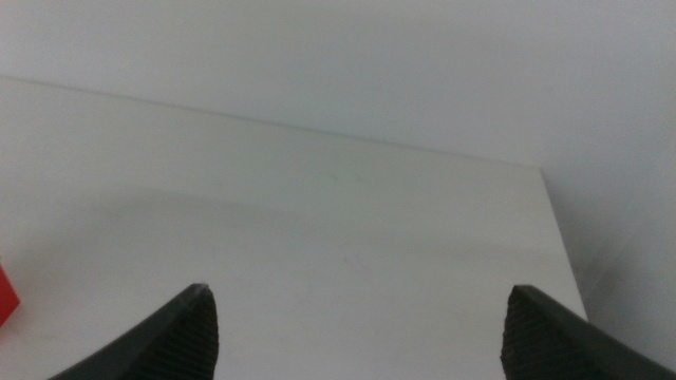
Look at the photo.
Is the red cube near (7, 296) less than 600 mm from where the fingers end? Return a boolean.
True

